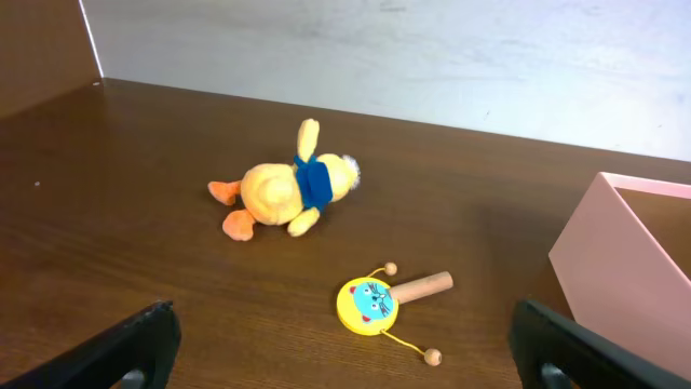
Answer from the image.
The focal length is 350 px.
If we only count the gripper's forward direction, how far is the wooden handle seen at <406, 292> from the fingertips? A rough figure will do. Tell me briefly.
157 mm from the fingertips.
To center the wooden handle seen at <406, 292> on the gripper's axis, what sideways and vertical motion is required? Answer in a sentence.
Aligning the claw with the wooden handle seen at <406, 292> in the tool frame takes 51 mm to the right and 130 mm down.
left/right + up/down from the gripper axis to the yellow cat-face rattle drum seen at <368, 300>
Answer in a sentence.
You'd move 18 mm to the right and 128 mm down.
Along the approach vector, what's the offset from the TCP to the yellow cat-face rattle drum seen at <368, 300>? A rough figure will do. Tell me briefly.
Around 146 mm to go.
